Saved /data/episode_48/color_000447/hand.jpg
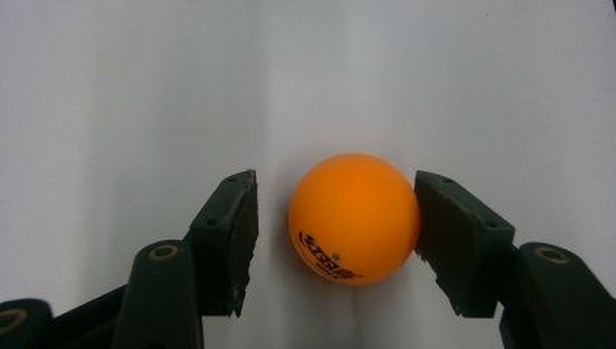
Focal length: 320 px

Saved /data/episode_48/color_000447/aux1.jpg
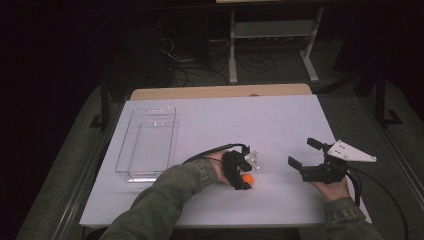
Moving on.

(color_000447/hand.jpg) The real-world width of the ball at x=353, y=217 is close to 0.04m.
